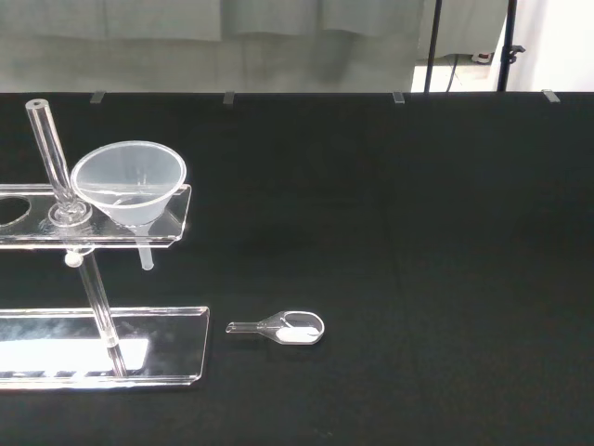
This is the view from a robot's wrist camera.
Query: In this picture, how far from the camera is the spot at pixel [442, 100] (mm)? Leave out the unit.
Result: 1028
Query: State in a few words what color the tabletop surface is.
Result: Black
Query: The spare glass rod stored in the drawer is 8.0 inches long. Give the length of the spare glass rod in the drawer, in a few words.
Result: 8.0 inches
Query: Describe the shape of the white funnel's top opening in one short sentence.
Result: The funnel's top opening is round.
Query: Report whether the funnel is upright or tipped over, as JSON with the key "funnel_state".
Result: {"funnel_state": "upright"}
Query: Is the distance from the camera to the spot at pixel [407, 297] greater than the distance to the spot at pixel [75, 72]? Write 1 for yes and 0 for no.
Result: 0
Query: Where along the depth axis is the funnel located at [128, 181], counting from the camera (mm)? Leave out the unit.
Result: 495
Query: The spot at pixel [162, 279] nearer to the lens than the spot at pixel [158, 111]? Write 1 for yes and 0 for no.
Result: 1
